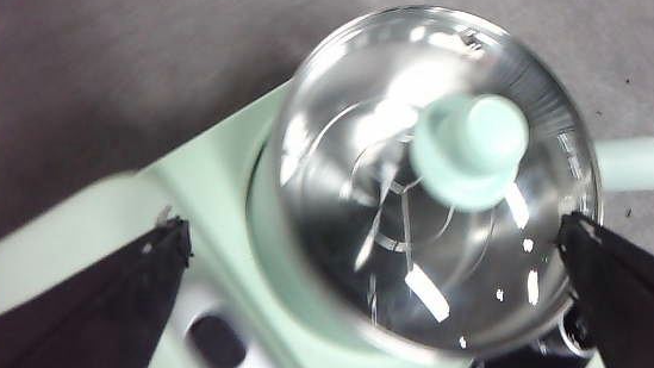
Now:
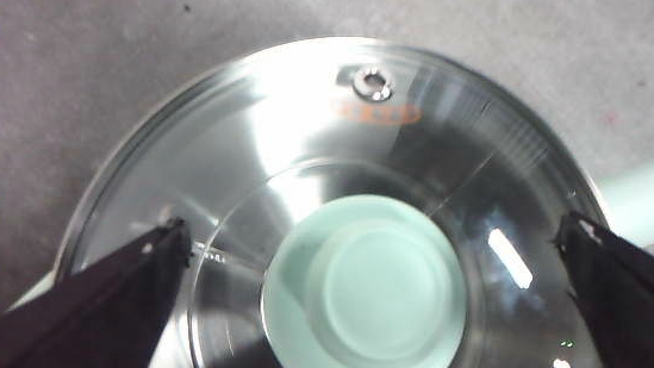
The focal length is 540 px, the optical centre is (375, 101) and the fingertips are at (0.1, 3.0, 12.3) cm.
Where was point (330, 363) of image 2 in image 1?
[448, 172]
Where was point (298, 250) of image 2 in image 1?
[434, 116]
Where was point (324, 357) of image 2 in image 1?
[444, 169]
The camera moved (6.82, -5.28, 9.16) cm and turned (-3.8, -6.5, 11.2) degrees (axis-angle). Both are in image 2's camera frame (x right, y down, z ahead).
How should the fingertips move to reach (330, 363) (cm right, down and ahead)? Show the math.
Same point in image 1: (448, 172)
Lens distortion: small
With the camera's turn undone = (448, 172) rotated by (3.8, 6.5, -11.2) degrees = (520, 115)
Parallax in y = 115 - 363 = -248 px
Pixels from centre = 115 - 101 = 14 px
Depth = (focal length × move down - pixels from centre × move ahead) / parallax = (540 × (-5.28) - 14 × 9.16) / (-248) = (-2851.2 - 128.24) / (-248) = -2979.44 / (-248) = 12.0 cm
Right of the camera = (x - centre x) × depth / focal length = (330 - 375) × 12.0 / 540 = -1.0 cm
Down from the camera = (y - centre y) × depth / focal length = (363 - 101) × 12.0 / 540 = 5.8 cm
From the fingertips = (right, down, depth) - fingertips = (-1.0, 5.8, 12.0) - (0.1, 3.0, 12.3) = (-1.1, 2.8, -0.3) cm
Between the fingers? no
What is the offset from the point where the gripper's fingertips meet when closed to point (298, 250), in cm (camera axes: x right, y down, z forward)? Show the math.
Same point in image 1: (434, 116)
Lens distortion: small
With the camera's turn undone = (434, 116) rotated by (3.8, 6.5, -11.2) degrees = (495, 62)
Parallax in x = 495 - 298 = 197 px
Pixels from centre = 495 - 375 = 120 px
Depth = (focal length × move right - pixels from centre × move ahead) / parallax = (540 × 6.82 - 120 × 9.16) / 197 = (3682.8 - 1099.2) / 197 = 2583.6 / 197 = 13.1 cm
Right of the camera = (x - centre x) × depth / focal length = (298 - 375) × 13.1 / 540 = -1.9 cm
Down from the camera = (y - centre y) × depth / focal length = (250 - 101) × 13.1 / 540 = 3.6 cm
From the fingertips = (right, down, depth) - fingertips = (-1.9, 3.6, 13.1) - (0.1, 3.0, 12.3) = (-2.0, 0.6, 0.8) cm
Between the fingers? maybe
